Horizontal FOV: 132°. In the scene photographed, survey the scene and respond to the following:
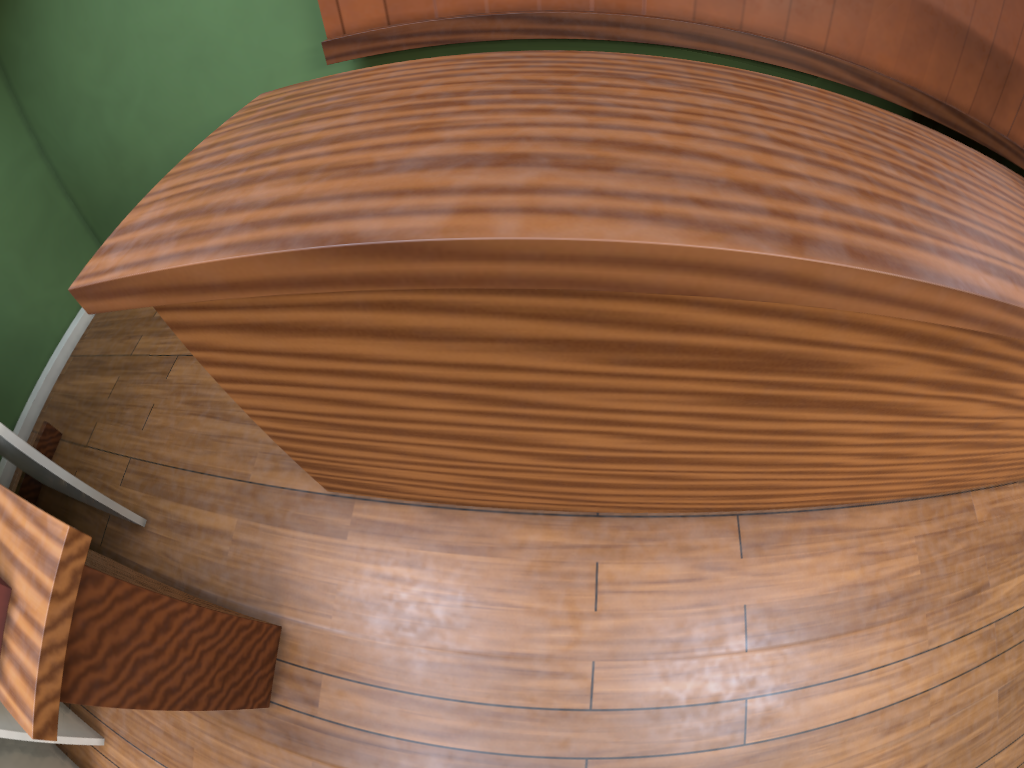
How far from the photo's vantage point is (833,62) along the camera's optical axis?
913mm

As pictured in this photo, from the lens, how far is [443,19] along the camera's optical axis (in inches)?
40.25

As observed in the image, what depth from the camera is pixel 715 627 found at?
94.4cm

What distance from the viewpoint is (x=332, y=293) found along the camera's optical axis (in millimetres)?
536

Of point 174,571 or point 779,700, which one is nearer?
point 779,700

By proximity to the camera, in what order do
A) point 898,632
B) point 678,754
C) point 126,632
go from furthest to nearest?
1. point 898,632
2. point 678,754
3. point 126,632

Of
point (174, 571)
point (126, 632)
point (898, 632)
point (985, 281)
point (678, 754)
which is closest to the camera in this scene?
point (985, 281)

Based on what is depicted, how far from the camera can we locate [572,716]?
0.855m

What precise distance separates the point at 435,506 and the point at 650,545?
59.7 centimetres

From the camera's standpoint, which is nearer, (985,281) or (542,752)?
(985,281)

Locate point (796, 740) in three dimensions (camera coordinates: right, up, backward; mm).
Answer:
(741, -928, -721)

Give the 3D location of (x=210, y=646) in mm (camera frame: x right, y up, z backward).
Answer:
(-666, -580, -704)

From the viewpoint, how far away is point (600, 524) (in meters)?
1.137

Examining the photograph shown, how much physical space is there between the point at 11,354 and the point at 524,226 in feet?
9.904

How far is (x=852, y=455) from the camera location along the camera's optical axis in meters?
0.804

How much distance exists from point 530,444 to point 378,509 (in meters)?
0.600

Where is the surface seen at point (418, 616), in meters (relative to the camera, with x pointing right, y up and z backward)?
(-0.241, -0.599, -1.022)

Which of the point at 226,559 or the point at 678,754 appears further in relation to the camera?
the point at 226,559

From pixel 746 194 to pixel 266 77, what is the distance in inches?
72.06

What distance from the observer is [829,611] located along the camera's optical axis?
35.79 inches

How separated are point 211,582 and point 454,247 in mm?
1341

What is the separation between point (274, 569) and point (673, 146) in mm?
1369

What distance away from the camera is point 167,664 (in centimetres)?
56.5
